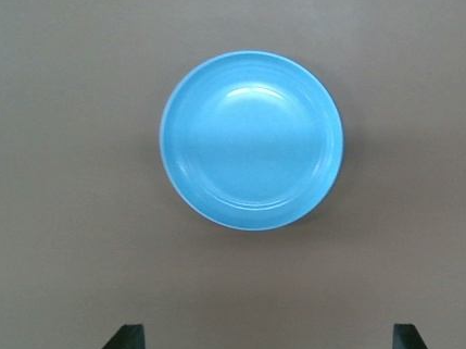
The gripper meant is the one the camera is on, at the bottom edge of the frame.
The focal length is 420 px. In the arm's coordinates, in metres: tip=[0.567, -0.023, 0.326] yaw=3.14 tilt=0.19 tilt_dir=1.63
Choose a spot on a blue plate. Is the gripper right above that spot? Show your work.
Blue plate: at (253, 137)
Spot straight below the gripper: (283, 150)
Offset right in the image ≈ -0.033 m
Offset up in the image ≈ 0.015 m
Image right, in the arm's axes = (cos(yaw), sin(yaw)) = (cos(3.14), sin(3.14)) = (-1.000, 0.002)
Image up, in the arm's axes = (-sin(yaw), cos(yaw)) = (-0.002, -1.000)
Move = offset right × image right + offset up × image up = -0.033 × (-1.000, 0.002) + 0.015 × (-0.002, -1.000) = (0.033, -0.015) m
Goal = tip + move = (0.567, -0.023) + (0.033, -0.015) = (0.600, -0.038) m
Length of the move = √(0.033² + (-0.015)²) = 0.036 m
Lined up (within 0.02 m)? 0.036 ≥ 0.02, so no
